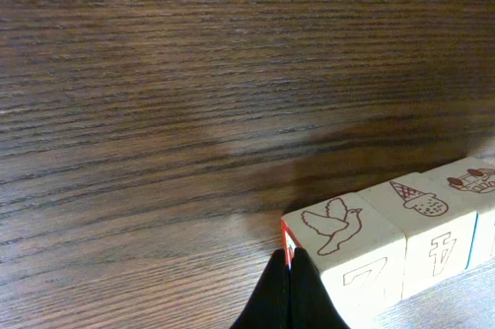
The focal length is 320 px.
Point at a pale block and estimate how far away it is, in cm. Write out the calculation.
Position in the image: (431, 215)
Endpoints: (405, 176), (448, 276)
Apparent span = sqrt((448 - 405)**2 + (276 - 176)**2) = 109 px
True span ~ 4.0 cm
Depth = focal length * true span / apparent span = 320 * 4.0 / 109 = 11.7 cm
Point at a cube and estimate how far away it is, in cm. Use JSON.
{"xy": [354, 244], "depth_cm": 9.6}
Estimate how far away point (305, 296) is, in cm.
6.6
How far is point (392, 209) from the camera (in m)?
0.111
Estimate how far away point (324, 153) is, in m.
0.112
